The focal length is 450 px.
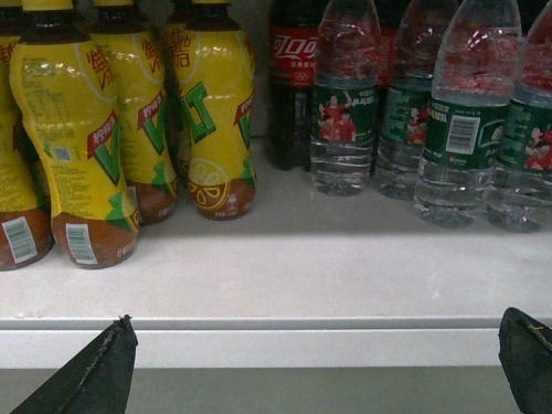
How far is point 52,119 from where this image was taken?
0.29m

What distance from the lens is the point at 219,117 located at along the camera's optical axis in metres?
0.38

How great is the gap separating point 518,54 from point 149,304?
1.119 ft

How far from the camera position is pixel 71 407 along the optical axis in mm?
69

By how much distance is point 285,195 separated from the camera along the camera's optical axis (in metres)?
0.48

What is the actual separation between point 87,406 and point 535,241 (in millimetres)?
416

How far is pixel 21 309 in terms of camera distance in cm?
30.8

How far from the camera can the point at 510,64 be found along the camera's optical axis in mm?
353

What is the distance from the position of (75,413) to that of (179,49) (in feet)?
1.10

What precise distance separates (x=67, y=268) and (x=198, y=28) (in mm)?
219

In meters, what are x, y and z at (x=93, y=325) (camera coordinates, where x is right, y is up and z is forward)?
(-0.127, -0.082, 0.300)

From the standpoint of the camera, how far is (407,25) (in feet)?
1.34

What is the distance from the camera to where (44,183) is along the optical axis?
35.2 centimetres

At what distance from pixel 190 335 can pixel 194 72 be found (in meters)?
0.20

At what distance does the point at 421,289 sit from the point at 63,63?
29.2 centimetres

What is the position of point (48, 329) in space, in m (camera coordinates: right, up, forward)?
(-0.159, -0.086, 0.301)

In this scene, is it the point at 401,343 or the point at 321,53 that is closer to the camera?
the point at 401,343

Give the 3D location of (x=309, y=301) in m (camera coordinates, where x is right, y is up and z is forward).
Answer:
(0.024, -0.070, 0.319)

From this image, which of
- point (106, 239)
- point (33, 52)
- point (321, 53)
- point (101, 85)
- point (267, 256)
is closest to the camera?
point (33, 52)

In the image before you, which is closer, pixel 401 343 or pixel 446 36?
pixel 401 343

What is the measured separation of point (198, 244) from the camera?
39.0 cm

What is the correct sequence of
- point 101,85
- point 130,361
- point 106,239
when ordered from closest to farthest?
point 130,361, point 101,85, point 106,239

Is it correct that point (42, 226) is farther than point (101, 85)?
Yes
